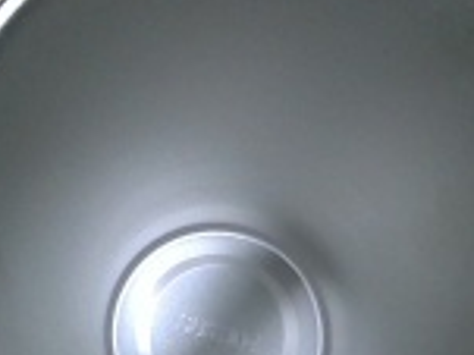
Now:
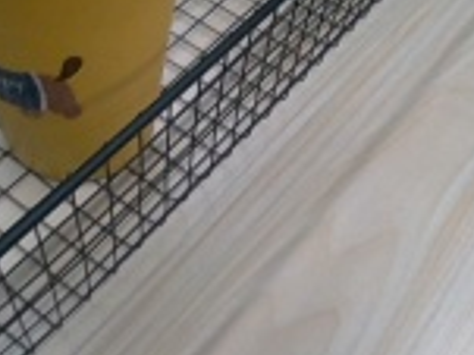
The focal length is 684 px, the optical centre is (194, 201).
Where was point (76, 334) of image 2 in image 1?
out of view
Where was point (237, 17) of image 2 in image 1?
hidden
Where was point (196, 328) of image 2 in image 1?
out of view
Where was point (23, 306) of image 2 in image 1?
out of view
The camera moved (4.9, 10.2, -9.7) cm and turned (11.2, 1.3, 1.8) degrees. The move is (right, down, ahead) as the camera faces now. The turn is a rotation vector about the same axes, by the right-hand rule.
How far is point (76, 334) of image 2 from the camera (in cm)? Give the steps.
In image 1: out of view, so can't triangulate
Estimated depth ~ 23.1 cm
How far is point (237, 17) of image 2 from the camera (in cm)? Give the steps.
In image 1: hidden, so can't triangulate
Estimated depth ~ 30.9 cm
